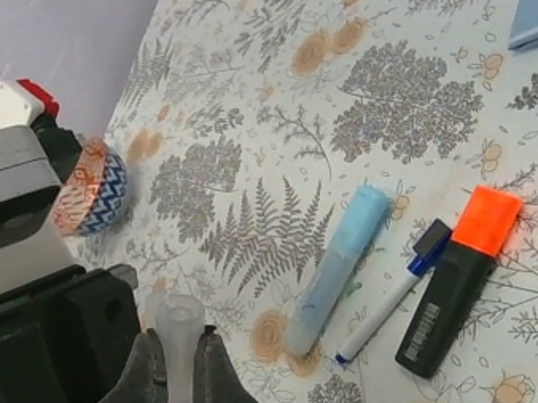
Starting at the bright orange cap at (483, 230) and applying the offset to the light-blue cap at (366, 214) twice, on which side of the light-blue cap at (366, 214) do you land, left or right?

Left.

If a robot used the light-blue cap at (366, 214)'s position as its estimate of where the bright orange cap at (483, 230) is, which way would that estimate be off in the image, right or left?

Left.

